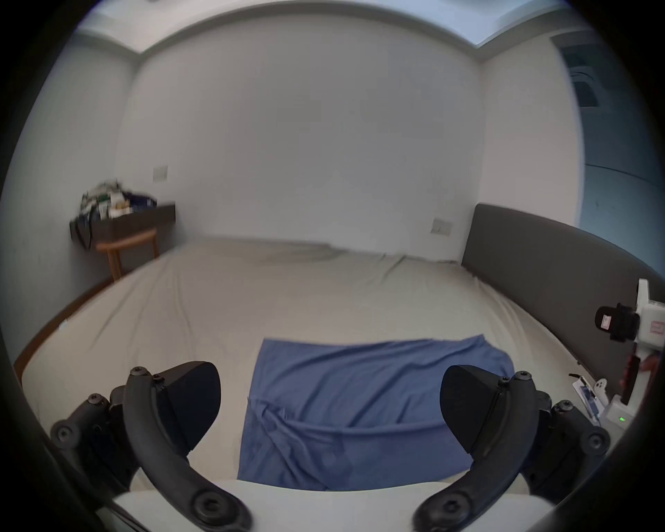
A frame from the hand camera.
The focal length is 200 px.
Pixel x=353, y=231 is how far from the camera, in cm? 128.7 centimeters
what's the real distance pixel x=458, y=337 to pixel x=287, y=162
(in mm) 1264 millimeters
